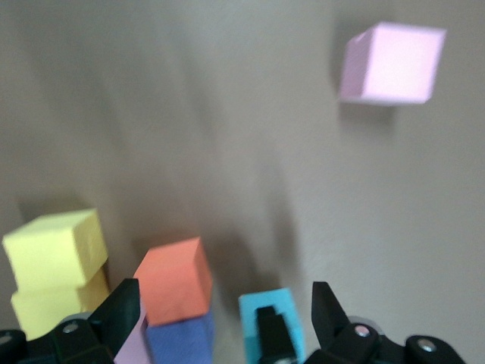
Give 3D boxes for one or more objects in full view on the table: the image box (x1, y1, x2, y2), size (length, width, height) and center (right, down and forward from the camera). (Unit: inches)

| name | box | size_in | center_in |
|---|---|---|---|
| pink cube | [340, 22, 446, 105] | [2.6, 2.6, 2.3] | [5.5, -4.3, 11.2] |

